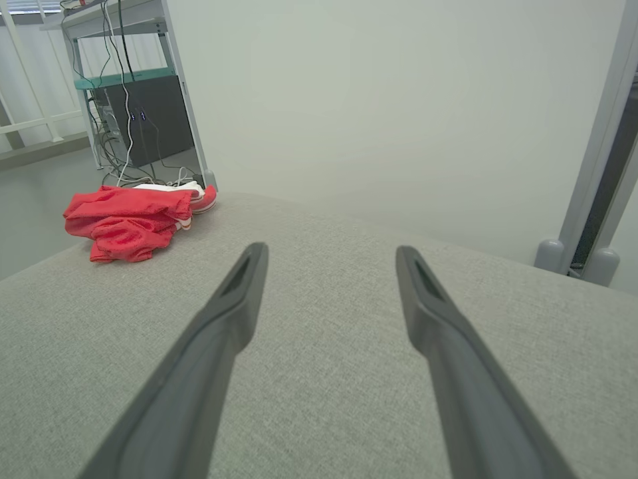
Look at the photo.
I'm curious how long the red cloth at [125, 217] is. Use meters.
0.14
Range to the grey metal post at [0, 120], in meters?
2.39
